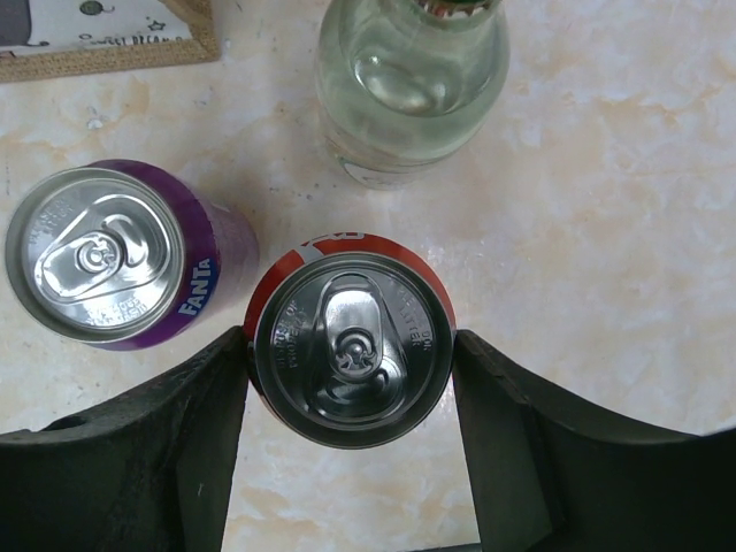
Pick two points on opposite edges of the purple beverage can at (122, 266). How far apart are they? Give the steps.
Actual size ≈ 6.0 cm
Edges: (81, 341), (172, 176)
Size in pixels = √((172 − 81)² + (341 − 176)²) = 188 px
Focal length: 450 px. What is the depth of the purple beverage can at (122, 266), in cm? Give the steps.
Distance from the camera = focal length × actual size / size in pixels = 450 × 6.0 / 188 = 14.4 cm
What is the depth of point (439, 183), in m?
0.258
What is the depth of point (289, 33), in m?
0.247
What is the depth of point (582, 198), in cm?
26.4
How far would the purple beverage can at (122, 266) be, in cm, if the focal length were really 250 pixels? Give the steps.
Distance from the camera = focal length × actual size / size in pixels = 250 × 6.0 / 188 = 8.0 cm
